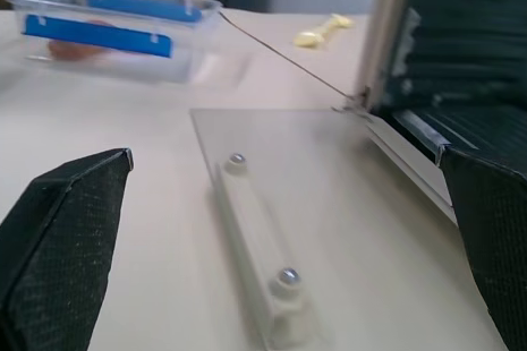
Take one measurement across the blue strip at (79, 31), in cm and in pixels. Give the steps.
Physical size ~ 13.5 cm
Edges: (26, 23), (171, 47)
Size in pixels = sqrt((171 - 26)**2 + (47 - 23)**2) = 147 px
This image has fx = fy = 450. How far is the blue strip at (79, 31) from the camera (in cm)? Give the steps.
Depth = focal length * physical size / size in pixels = 450 * 13.5 / 147 = 41.3 cm
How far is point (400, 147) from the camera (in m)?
0.331
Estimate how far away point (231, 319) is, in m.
0.217
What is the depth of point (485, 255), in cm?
8.2
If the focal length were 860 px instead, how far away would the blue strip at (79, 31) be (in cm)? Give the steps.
Depth = focal length * physical size / size in pixels = 860 * 13.5 / 147 = 79.0 cm
